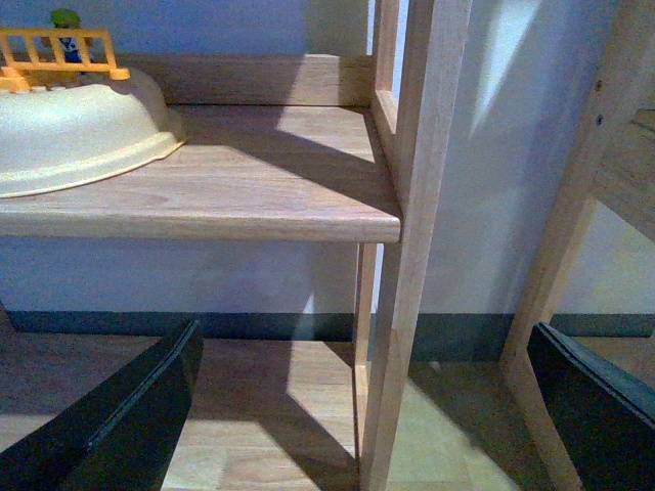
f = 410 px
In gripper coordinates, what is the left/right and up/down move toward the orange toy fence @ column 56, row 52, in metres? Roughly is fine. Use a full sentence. To line the gripper up with the orange toy fence @ column 56, row 52 in its own frame, it should move 0.20 metres left and 0.05 metres up.
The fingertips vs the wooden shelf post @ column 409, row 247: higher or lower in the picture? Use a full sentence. The fingertips are lower in the picture.
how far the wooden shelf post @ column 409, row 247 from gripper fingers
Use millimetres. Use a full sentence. The gap from the gripper tips to the wooden shelf post @ column 409, row 247 is around 160 millimetres.
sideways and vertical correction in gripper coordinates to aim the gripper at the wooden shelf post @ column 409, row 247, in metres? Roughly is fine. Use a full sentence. Aligning the claw with the wooden shelf post @ column 409, row 247 in the end effector's frame takes 0.04 metres right and 0.06 metres down.
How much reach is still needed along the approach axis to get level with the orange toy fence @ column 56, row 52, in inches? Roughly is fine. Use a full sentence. The along-axis distance from the fingertips to the orange toy fence @ column 56, row 52 works out to 10 inches.
